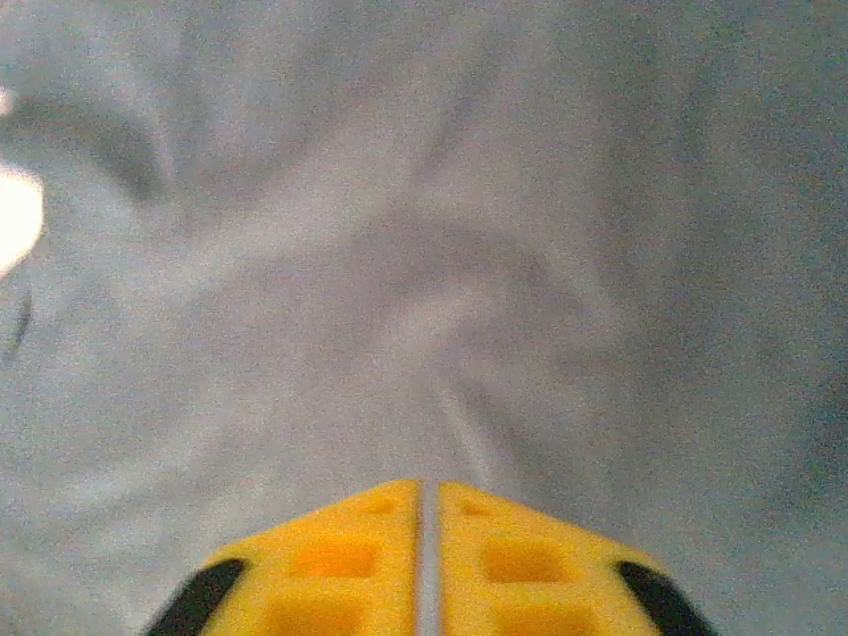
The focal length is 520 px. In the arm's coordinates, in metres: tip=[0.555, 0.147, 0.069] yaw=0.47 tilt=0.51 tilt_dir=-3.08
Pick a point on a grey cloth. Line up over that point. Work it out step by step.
Grey cloth: pixel (501, 245)
Where the gripper would land: (513, 402)
Error right in the picture ≈ -0.005 m
Error up in the picture ≈ 0.041 m
Picture right, in the arm's axes = (cos(yaw), sin(yaw)) = (cos(0.47), sin(0.47)) = (0.892, 0.453)
Picture up, in the arm's axes = (-sin(yaw), cos(yaw)) = (-0.453, 0.892)
Move = error right × picture right + error up × picture up = -0.005 × (0.892, 0.453) + 0.041 × (-0.453, 0.892) = (-0.023, 0.034) m
Goal = tip + move = (0.555, 0.147) + (-0.023, 0.034) = (0.532, 0.181) m
Length of the move = √((-0.023)² + 0.034²) = 0.041 m
Lined up before moving (within 0.02 m)? 0.041 ≥ 0.02, so no
